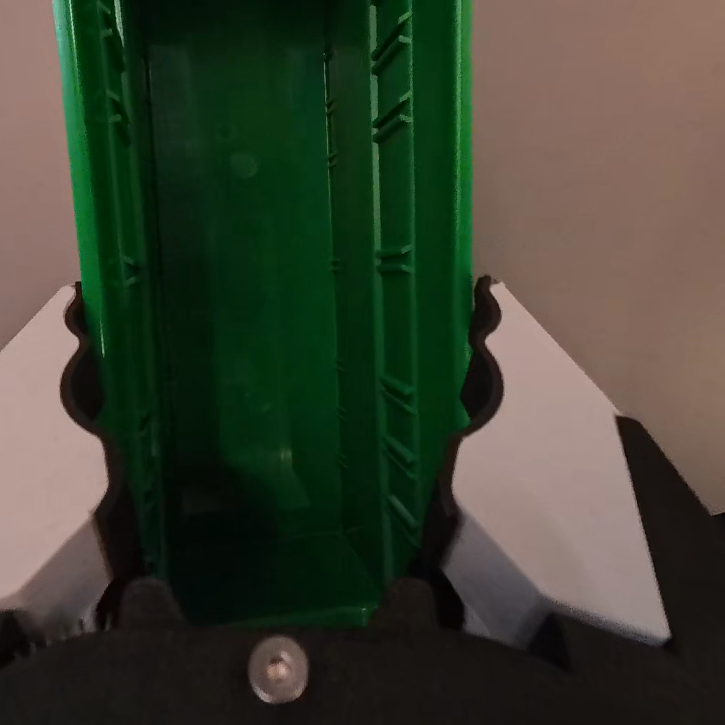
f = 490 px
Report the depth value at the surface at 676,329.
0.320 m
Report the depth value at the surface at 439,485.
0.076 m
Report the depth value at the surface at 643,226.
0.307 m
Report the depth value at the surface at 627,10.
0.285 m
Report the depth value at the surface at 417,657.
0.054 m
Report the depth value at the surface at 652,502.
0.080 m
